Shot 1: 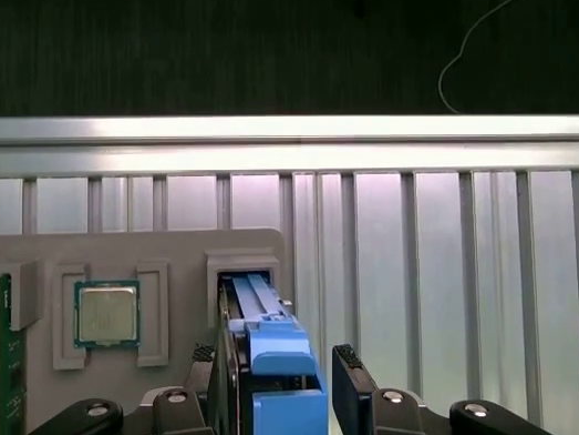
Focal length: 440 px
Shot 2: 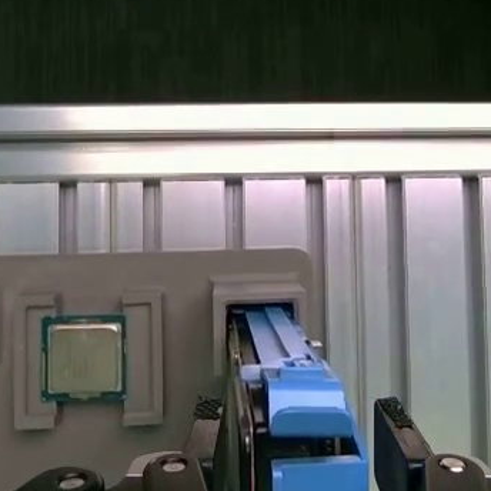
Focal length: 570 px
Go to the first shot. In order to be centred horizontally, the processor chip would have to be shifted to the right.
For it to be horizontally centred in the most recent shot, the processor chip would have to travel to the right.
